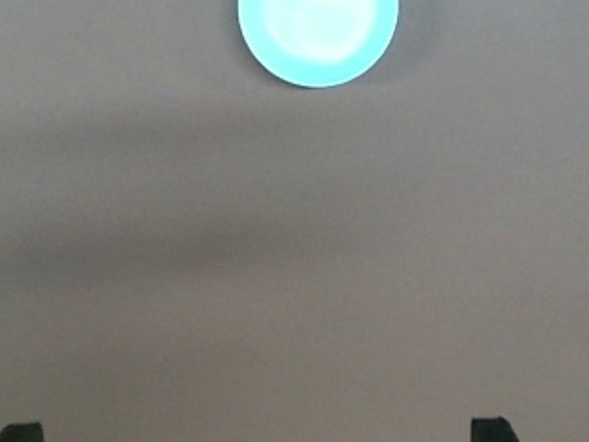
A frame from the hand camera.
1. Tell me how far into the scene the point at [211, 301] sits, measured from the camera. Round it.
~25 in
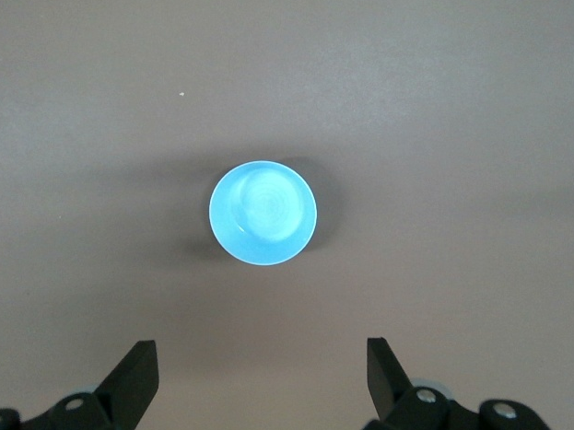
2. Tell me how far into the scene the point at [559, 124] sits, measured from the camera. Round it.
~16 in
